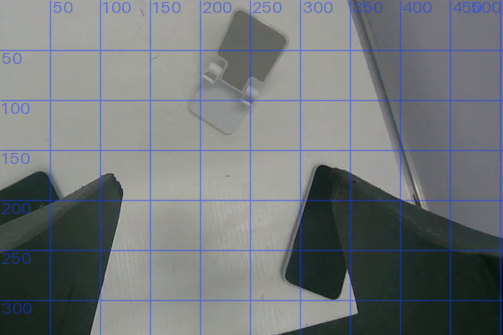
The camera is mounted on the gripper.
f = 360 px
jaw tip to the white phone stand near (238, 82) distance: 0.281 m
